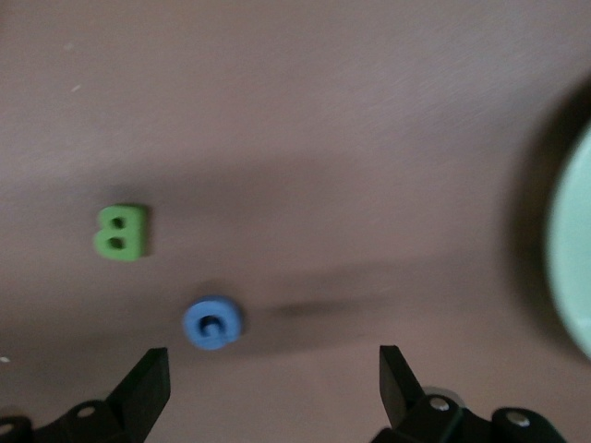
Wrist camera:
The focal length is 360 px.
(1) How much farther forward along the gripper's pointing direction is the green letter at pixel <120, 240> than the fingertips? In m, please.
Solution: 0.047 meters.
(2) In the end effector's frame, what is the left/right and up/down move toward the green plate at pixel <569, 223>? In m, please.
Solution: Right: 0.154 meters, up: 0.056 meters.
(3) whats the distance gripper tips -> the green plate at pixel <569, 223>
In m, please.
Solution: 0.166 meters.
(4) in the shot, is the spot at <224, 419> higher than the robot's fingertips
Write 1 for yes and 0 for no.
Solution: 0.
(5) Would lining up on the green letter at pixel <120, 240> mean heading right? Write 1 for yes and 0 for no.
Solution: 0
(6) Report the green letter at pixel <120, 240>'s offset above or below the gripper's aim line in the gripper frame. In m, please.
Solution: Up: 0.045 meters.
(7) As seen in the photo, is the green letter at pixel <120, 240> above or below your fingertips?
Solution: Above.
